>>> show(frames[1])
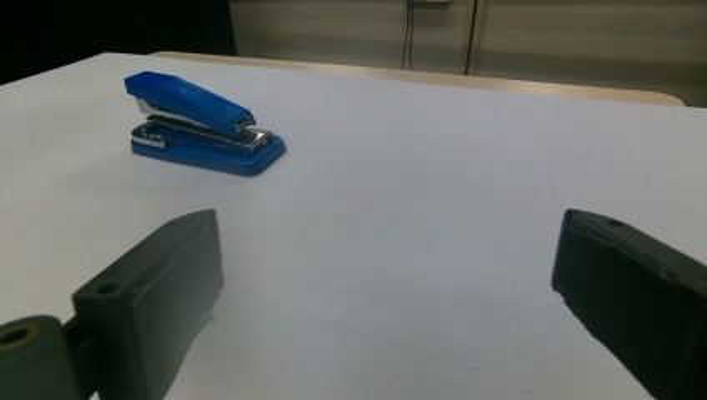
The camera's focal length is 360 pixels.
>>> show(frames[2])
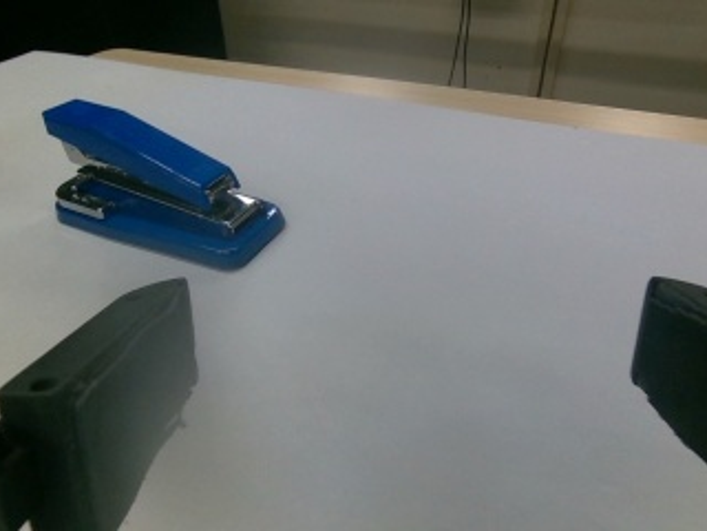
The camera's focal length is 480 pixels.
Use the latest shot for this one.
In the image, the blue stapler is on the left.
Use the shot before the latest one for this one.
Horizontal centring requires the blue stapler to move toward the right.
